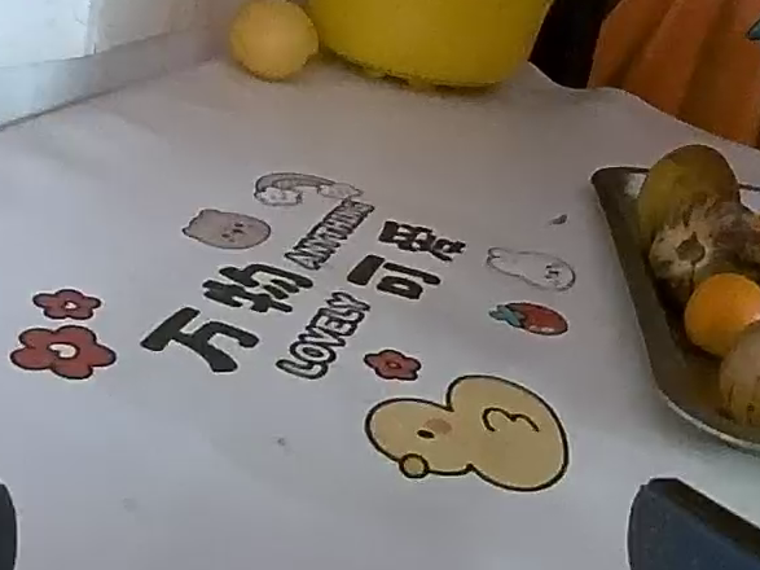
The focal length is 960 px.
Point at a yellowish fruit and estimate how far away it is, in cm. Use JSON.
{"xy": [273, 42], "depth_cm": 62.3}
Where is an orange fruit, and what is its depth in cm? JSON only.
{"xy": [726, 305], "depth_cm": 35.1}
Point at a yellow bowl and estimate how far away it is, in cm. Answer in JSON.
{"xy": [389, 12], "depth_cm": 64.4}
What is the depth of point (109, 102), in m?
0.525
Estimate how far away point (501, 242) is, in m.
0.441
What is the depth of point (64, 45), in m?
0.460
